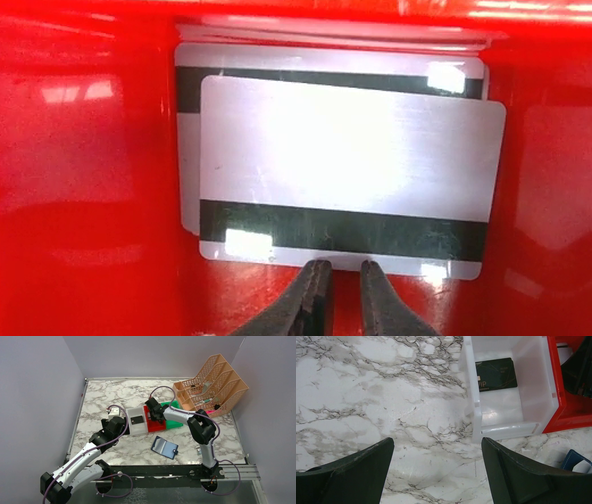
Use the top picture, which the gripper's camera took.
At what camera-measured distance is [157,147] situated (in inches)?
5.10

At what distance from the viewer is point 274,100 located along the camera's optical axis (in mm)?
135

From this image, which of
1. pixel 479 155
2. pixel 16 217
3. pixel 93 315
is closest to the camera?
pixel 16 217

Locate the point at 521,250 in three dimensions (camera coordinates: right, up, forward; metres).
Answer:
(0.057, -0.021, 0.117)

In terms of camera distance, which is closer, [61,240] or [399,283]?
[61,240]

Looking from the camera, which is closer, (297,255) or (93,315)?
(93,315)

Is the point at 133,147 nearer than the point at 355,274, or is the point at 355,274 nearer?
the point at 133,147

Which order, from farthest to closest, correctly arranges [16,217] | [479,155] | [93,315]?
[479,155] → [93,315] → [16,217]

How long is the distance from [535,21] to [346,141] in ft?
0.249

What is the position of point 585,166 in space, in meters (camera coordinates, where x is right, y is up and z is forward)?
(0.055, 0.001, 0.088)

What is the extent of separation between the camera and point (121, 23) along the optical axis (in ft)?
0.352

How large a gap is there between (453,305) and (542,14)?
0.101 metres

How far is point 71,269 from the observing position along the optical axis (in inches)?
3.91

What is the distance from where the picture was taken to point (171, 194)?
0.138 meters

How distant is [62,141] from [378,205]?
0.258 ft

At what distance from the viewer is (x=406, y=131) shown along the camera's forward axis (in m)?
0.132

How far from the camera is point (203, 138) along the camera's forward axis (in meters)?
0.140

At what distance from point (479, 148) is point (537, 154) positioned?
0.90 inches

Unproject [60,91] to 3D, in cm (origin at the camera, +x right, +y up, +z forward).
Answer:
(-4.1, 1.3, 9.5)

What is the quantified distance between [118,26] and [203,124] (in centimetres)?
3.7

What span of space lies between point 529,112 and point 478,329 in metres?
0.068

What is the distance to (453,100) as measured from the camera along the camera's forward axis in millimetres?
129

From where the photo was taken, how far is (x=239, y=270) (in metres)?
0.147
